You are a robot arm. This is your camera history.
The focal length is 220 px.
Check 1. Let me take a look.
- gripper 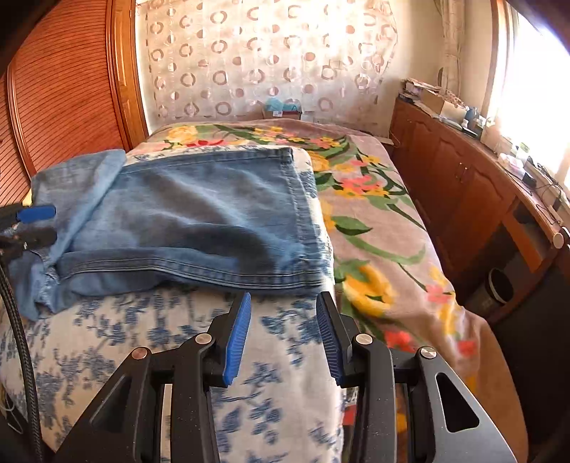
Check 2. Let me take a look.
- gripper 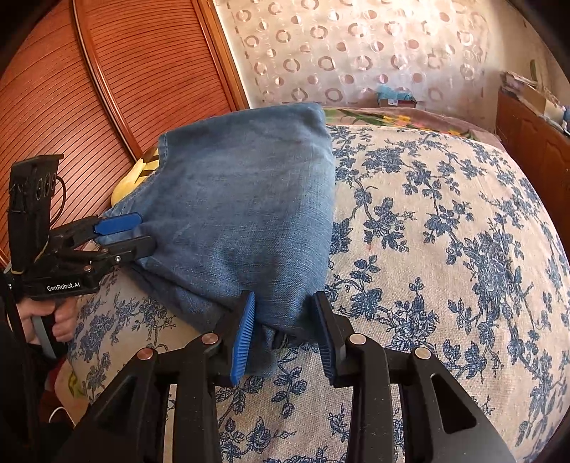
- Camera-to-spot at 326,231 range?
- 144 millimeters
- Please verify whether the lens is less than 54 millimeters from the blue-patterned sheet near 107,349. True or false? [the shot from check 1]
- False
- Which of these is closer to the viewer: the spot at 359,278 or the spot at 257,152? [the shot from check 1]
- The spot at 257,152
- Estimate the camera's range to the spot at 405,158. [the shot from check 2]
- 207 millimeters
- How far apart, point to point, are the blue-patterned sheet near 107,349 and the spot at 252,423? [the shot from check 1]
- 123 millimeters
